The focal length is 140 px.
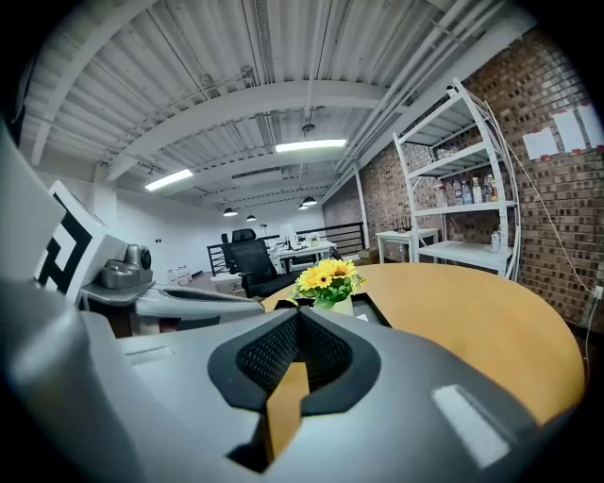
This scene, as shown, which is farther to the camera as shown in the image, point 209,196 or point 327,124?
point 209,196

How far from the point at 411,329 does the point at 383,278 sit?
340 millimetres

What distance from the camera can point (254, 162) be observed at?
3180 mm

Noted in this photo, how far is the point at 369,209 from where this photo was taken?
3.46 metres

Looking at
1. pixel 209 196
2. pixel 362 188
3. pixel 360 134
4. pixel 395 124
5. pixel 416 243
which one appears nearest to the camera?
pixel 416 243

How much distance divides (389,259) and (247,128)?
12.975 ft

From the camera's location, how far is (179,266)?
3.66m

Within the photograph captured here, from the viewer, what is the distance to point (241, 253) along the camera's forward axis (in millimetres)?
1699

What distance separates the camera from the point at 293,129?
7.971ft

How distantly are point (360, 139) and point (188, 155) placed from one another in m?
3.77

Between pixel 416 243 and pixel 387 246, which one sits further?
pixel 387 246

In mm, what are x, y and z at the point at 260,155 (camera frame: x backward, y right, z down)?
(-3180, -1026, -2091)

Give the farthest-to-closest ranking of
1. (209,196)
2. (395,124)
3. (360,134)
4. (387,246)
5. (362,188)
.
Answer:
1. (209,196)
2. (362,188)
3. (387,246)
4. (360,134)
5. (395,124)

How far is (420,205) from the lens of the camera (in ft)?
6.02

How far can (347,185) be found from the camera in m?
4.44

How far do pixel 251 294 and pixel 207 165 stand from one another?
3485 millimetres

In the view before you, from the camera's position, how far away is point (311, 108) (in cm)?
187.5

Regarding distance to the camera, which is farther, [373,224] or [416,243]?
[373,224]

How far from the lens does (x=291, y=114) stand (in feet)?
6.53

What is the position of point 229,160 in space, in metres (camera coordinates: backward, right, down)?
(-3.088, -1.813, -1.962)

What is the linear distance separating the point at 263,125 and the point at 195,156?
1.70 m

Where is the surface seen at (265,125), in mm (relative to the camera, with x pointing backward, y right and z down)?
(-2184, -674, -2091)

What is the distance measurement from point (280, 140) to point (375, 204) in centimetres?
261.4
